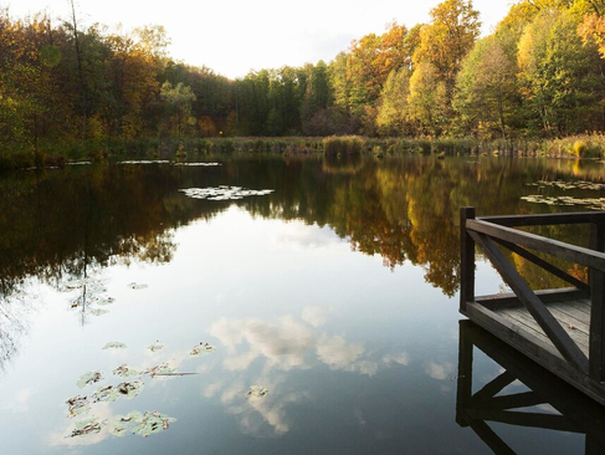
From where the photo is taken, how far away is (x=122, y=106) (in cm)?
4982

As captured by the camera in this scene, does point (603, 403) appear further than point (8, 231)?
No

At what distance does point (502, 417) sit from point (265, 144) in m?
51.3

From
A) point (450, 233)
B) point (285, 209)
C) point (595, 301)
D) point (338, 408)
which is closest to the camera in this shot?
point (595, 301)

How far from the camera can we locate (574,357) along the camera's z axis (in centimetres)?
324

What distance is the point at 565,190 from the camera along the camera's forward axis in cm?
1525

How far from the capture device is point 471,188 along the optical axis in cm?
1696

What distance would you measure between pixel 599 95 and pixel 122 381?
46.9 meters

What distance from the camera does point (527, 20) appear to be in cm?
4639

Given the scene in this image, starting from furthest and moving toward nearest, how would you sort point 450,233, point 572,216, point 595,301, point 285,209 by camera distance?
point 285,209 > point 450,233 > point 572,216 > point 595,301

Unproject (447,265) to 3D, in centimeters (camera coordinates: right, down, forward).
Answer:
(243, 62, 731)

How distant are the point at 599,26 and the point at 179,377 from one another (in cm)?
3419

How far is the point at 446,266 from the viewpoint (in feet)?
23.8

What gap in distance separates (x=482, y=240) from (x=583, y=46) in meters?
42.1

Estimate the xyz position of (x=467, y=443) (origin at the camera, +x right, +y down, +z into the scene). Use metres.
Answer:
(1.14, 1.48, 3.09)

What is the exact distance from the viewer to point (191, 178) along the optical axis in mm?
22640

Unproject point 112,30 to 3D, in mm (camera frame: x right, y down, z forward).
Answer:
(-21666, -22618, 50997)

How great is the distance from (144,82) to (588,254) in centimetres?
5669

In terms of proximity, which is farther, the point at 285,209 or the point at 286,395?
the point at 285,209

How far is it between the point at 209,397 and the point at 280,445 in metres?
0.87

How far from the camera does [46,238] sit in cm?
953

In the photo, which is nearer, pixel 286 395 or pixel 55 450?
pixel 55 450

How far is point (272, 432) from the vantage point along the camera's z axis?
327 cm
